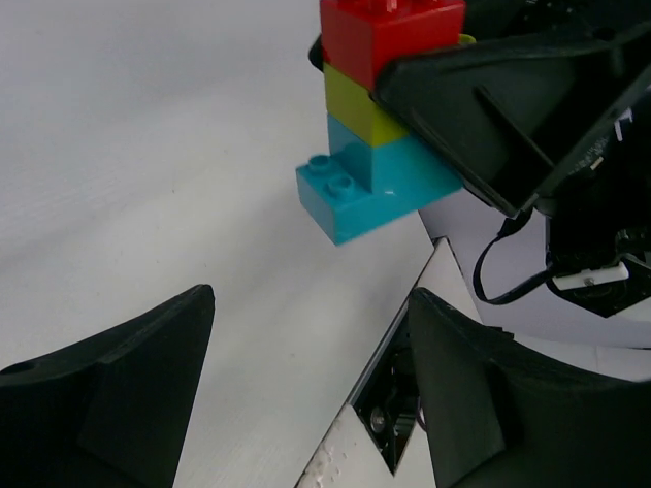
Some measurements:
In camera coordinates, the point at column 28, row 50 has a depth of 275 mm.
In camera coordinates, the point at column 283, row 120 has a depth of 465 mm.
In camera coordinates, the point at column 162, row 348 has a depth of 103 mm.
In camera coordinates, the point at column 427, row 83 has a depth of 113 mm.
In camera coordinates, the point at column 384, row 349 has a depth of 520 mm.
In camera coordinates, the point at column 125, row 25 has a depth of 334 mm.
